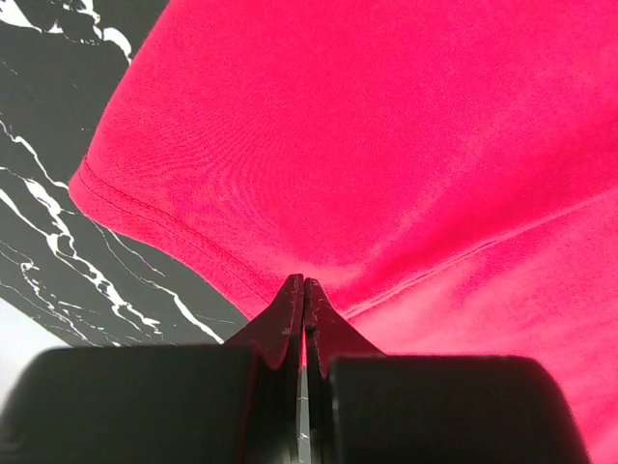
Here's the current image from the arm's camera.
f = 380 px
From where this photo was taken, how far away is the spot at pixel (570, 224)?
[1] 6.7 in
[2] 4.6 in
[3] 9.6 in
[2] 4.6 in
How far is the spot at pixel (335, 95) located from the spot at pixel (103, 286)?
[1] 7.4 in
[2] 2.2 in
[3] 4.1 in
[1] 7.4 in
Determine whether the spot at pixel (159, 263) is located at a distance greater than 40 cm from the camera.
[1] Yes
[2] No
[2] No
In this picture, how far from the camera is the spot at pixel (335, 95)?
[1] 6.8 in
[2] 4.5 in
[2] 4.5 in
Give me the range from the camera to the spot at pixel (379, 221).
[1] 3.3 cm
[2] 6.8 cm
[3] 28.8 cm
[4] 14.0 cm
[4] 14.0 cm
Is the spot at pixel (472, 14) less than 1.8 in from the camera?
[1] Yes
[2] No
[2] No
